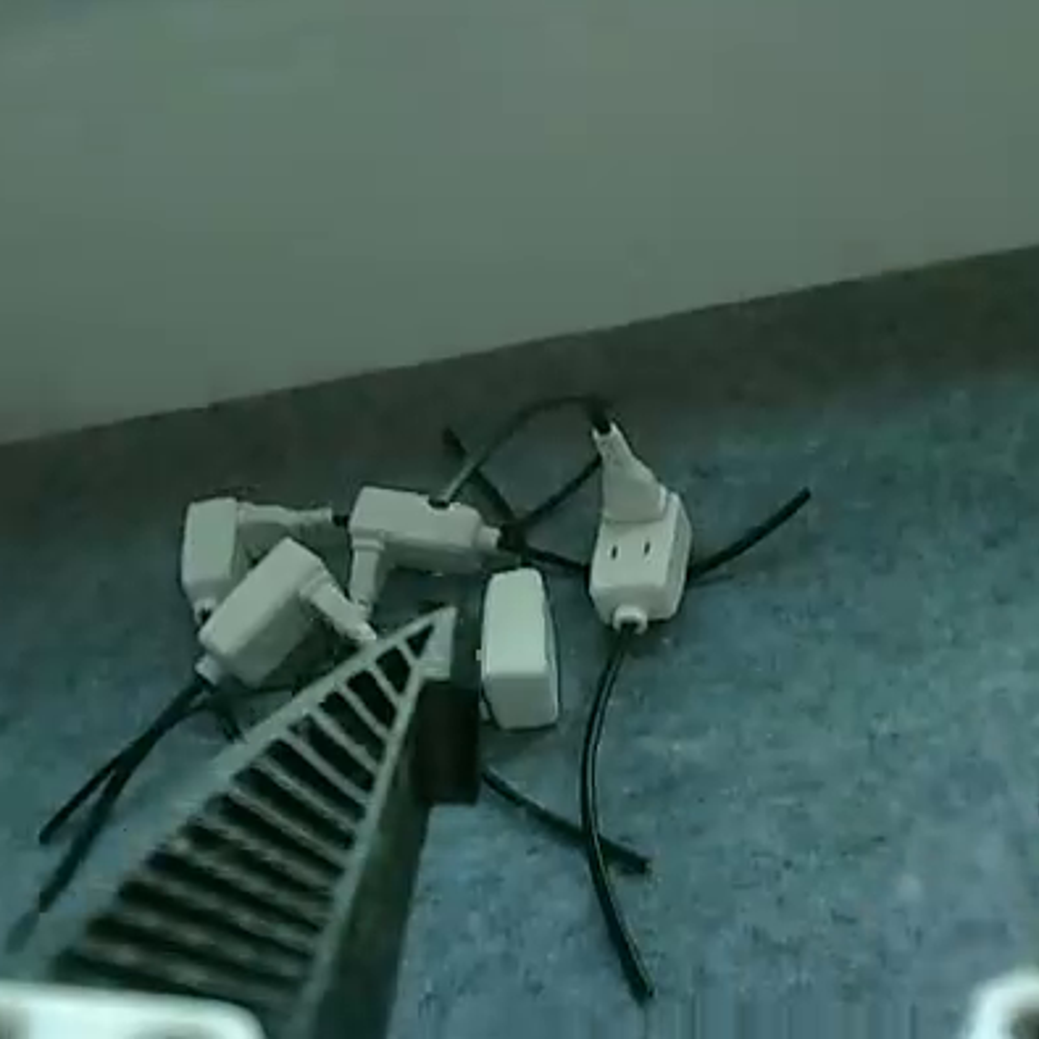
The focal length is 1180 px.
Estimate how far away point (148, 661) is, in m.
0.443
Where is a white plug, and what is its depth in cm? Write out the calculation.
Position in the image: (290, 590)
Opposite edges: (237, 680), (335, 582)
Size in the image = √((335 − 237)² + (680 − 582)²) = 139 px
Actual size ≈ 4.7 cm
Depth = focal length × actual size / size in the image = 1180 × 4.7 / 139 = 39.9 cm
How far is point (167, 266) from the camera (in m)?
0.587
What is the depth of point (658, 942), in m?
0.311
